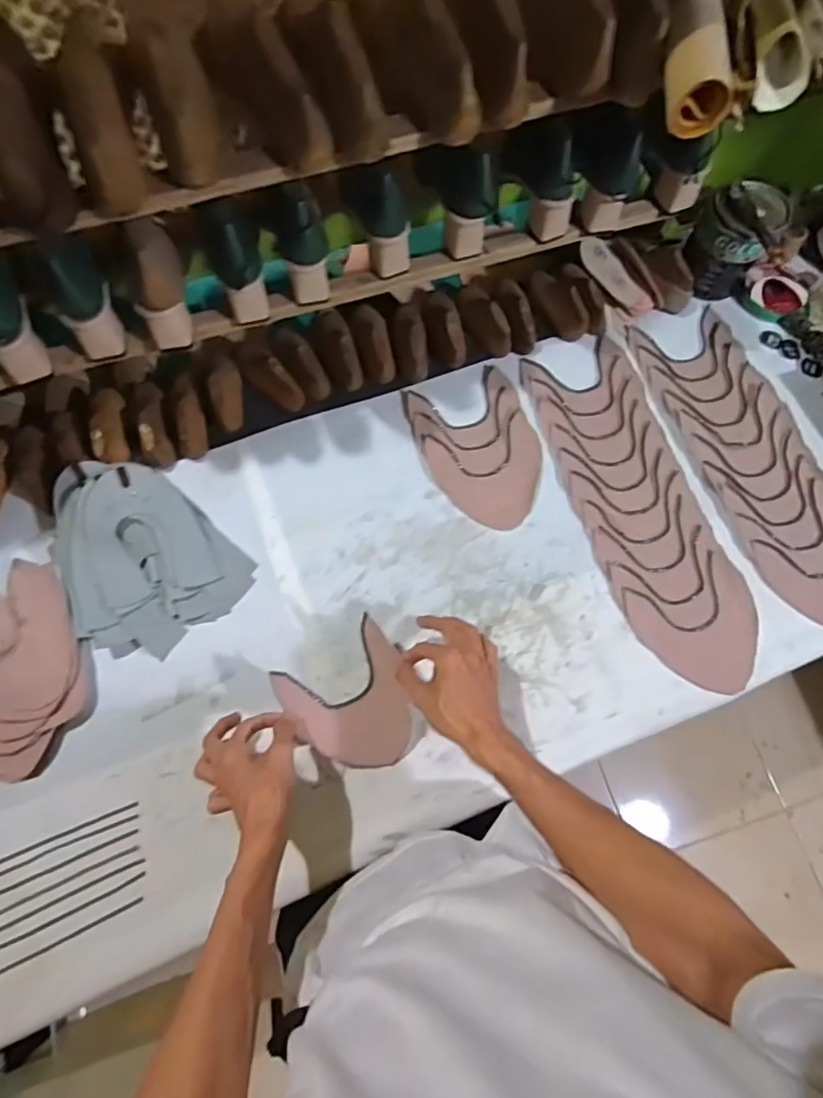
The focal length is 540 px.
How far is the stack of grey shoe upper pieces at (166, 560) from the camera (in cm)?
68.2
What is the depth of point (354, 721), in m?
0.629
